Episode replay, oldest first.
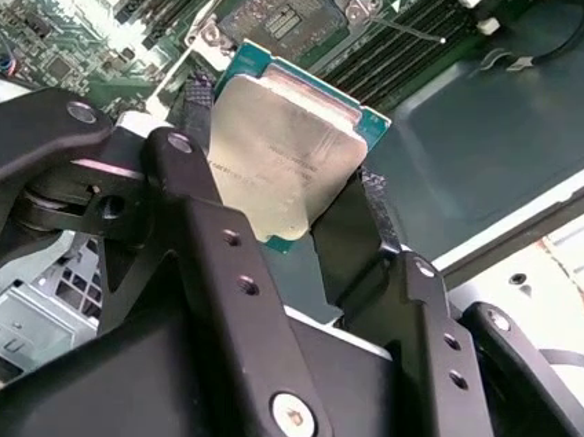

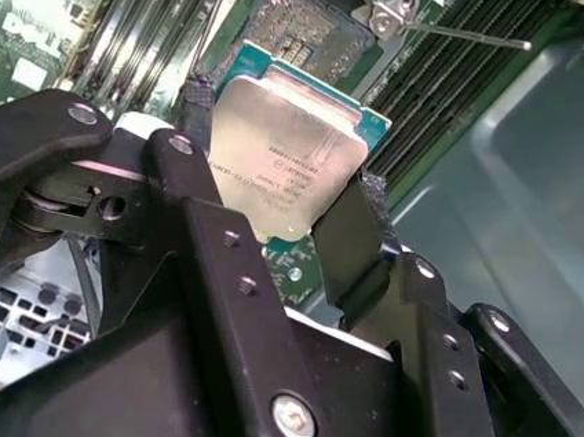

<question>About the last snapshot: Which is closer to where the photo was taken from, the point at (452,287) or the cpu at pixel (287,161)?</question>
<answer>The cpu at pixel (287,161) is closer to the camera.</answer>
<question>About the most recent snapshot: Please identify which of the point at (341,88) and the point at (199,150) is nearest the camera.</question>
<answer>The point at (199,150), I think.</answer>
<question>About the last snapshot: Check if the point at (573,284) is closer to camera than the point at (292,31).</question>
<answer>yes</answer>
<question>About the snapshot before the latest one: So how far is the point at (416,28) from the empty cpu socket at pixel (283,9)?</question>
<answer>About 8.0 cm.</answer>
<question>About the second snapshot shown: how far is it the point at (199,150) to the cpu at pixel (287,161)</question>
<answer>Roughly 3.7 cm in a straight line.</answer>
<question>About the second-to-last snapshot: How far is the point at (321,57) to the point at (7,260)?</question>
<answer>Estimated: 27.3 cm.</answer>
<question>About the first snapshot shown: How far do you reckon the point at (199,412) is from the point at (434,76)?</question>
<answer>Somewhere around 32.0 cm.</answer>
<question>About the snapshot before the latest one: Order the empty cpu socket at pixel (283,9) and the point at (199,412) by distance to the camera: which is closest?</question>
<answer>The point at (199,412) is nearer.</answer>
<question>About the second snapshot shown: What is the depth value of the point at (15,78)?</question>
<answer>23.2 cm or so.</answer>
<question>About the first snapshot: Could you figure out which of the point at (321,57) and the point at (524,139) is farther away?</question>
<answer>The point at (321,57) is the more distant one.</answer>
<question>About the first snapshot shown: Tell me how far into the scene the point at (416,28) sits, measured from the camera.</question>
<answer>Somewhere near 32.8 cm.</answer>
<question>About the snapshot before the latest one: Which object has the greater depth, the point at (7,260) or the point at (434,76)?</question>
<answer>That would be the point at (434,76).</answer>
